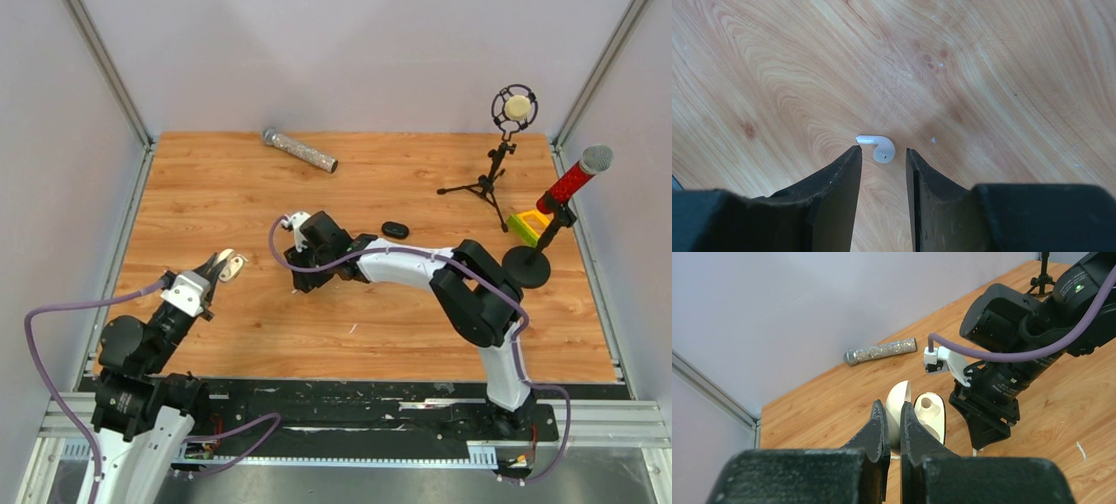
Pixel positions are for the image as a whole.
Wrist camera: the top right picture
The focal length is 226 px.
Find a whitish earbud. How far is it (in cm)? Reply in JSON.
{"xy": [878, 147], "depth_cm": 16.9}
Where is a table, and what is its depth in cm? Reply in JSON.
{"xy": [996, 78], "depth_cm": 14.1}
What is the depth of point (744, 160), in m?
0.207
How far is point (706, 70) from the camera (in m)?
0.200
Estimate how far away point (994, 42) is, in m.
0.138
